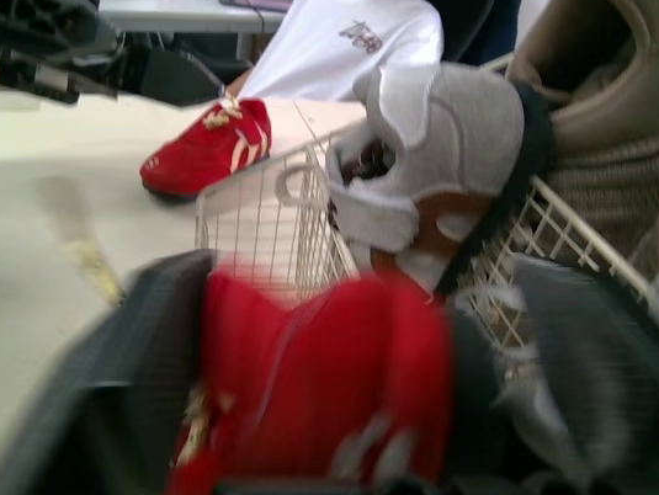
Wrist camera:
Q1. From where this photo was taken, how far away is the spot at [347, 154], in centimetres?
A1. approx. 20.6 centimetres

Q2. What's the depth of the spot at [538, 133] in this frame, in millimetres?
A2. approx. 174 millimetres

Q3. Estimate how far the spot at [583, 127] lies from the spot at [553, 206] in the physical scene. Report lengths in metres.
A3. approx. 0.029 metres

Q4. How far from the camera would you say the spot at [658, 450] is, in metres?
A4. approx. 0.063 metres

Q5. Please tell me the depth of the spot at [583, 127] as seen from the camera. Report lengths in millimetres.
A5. approx. 163 millimetres

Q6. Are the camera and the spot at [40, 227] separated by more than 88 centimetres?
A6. no

